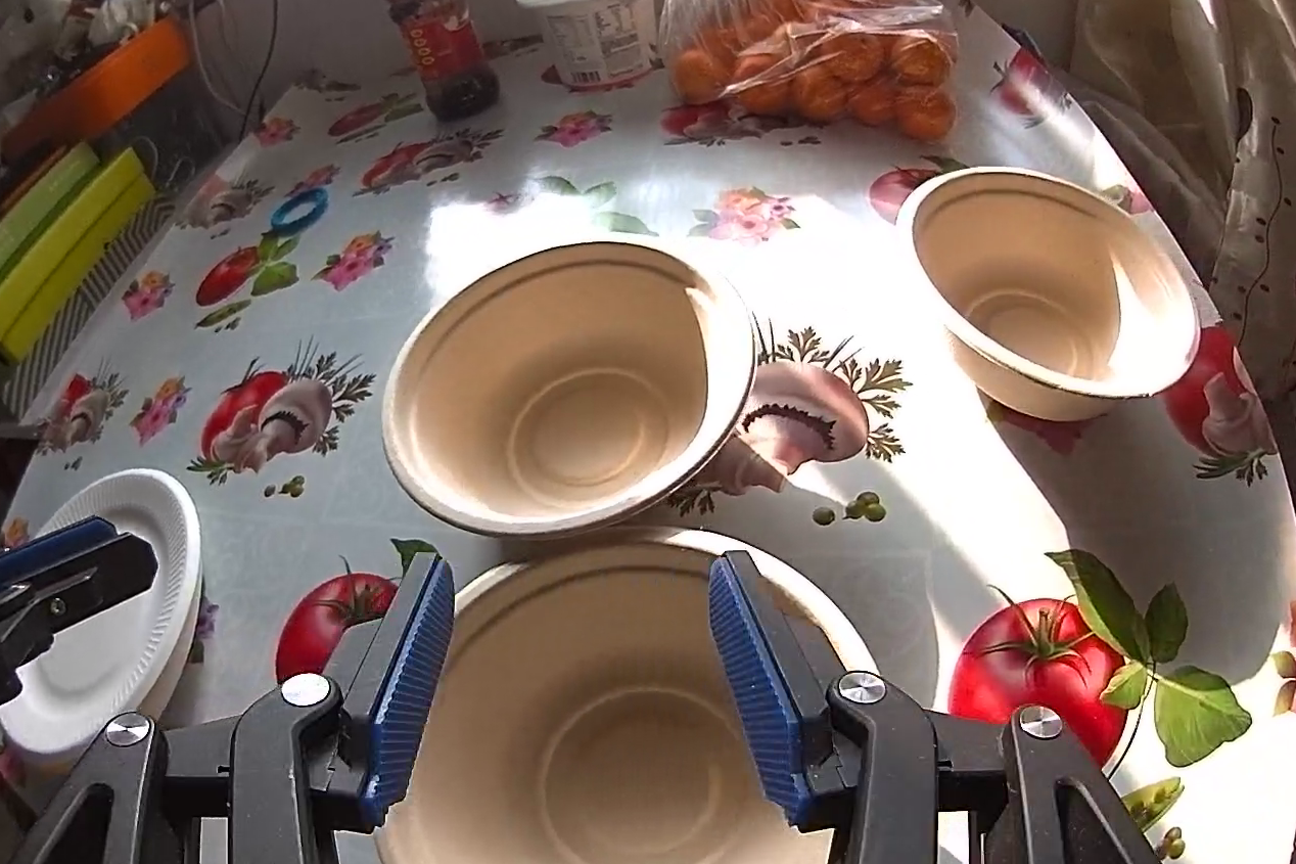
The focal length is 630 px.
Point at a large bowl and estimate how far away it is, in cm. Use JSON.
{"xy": [566, 405], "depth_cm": 25.7}
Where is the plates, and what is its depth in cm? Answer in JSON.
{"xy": [119, 629], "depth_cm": 24.9}
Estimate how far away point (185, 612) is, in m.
0.223
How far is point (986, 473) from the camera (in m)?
0.192
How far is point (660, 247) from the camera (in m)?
0.233
